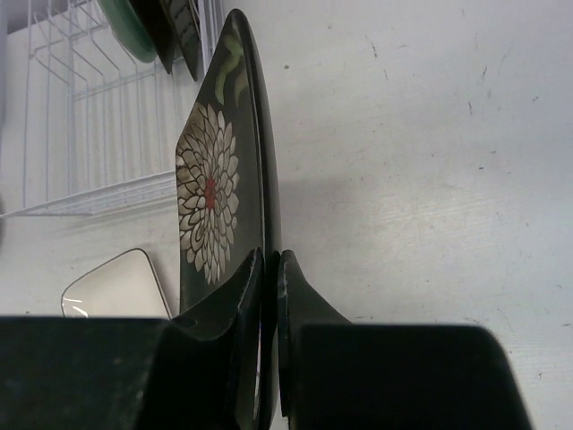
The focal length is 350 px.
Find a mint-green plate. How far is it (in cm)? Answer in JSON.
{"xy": [130, 33], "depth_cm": 40.5}
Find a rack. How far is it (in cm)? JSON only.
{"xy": [106, 114], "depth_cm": 53.5}
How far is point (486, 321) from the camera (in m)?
0.359
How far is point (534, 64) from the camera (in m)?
0.374
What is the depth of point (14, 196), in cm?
57.1
